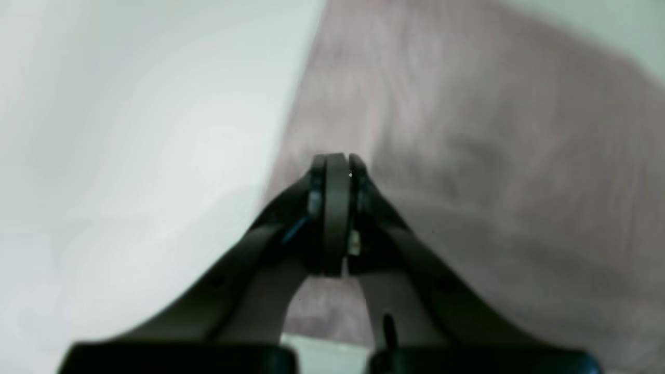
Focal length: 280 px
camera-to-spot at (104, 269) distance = 0.186 m
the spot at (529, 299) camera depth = 0.257 m
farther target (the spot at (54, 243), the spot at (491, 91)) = the spot at (491, 91)
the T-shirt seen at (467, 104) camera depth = 0.243 m
